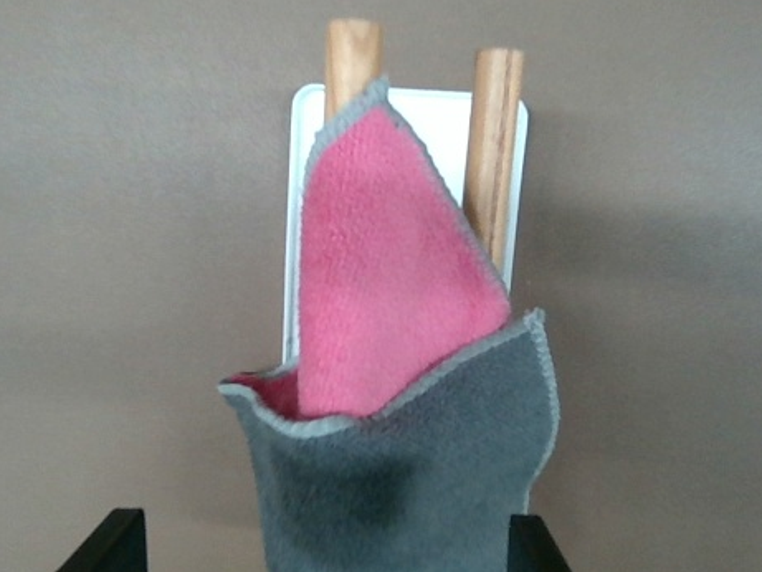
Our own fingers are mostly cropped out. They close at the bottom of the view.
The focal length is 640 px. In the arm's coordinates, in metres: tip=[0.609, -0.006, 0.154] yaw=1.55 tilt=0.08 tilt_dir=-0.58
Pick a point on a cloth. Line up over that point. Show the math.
Cloth: pixel (397, 534)
Going straight down, the gripper lands at: (337, 506)
Offset right in the picture ~ 0.017 m
Offset up in the picture ~ -0.013 m
Picture right, in the arm's axes = (cos(yaw), sin(yaw)) = (cos(1.55), sin(1.55)) = (0.021, 1.000)
Picture up, in the arm's axes = (-sin(yaw), cos(yaw)) = (-1.000, 0.021)
Move = offset right * picture right + offset up * picture up = 0.017 * (0.021, 1.000) + (-0.013) * (-1.000, 0.021) = (0.013, 0.017) m
Goal = tip + move = (0.609, -0.006) + (0.013, 0.017) = (0.622, 0.011) m
Distance to move = sqrt(0.013**2 + 0.017**2) = 0.021 m
Lined up before the move (within 0.02 m)? 0.021 >= 0.02, so no
